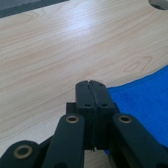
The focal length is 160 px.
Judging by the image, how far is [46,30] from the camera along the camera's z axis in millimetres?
259

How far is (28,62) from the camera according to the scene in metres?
0.219

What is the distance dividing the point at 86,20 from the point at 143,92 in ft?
0.540

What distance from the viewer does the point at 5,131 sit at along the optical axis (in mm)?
166

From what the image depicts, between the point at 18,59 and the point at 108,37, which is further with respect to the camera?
the point at 108,37

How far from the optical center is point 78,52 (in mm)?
243

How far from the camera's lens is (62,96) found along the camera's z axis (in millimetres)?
199

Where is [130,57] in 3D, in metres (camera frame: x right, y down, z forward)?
(0.072, -0.041, 0.252)

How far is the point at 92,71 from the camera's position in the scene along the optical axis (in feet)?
0.743

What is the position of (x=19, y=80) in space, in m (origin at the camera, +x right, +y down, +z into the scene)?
(-0.085, -0.005, 0.202)

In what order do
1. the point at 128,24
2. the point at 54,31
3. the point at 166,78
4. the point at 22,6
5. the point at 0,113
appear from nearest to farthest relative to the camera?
the point at 0,113 → the point at 166,78 → the point at 54,31 → the point at 128,24 → the point at 22,6

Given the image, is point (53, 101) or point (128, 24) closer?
point (53, 101)

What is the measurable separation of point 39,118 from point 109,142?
0.119 metres

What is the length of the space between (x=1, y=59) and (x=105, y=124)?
0.193 m

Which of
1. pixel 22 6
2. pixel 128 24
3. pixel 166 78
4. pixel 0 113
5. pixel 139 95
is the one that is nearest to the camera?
pixel 0 113

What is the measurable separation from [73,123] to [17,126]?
12.5 cm

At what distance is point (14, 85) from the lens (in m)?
0.197

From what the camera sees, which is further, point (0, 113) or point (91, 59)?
point (91, 59)

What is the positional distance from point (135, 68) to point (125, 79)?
0.092 feet

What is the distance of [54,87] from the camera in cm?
20.4

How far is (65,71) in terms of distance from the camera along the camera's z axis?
0.220 m

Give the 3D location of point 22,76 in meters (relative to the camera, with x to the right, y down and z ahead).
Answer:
(-0.083, -0.010, 0.205)

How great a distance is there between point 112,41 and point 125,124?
216mm
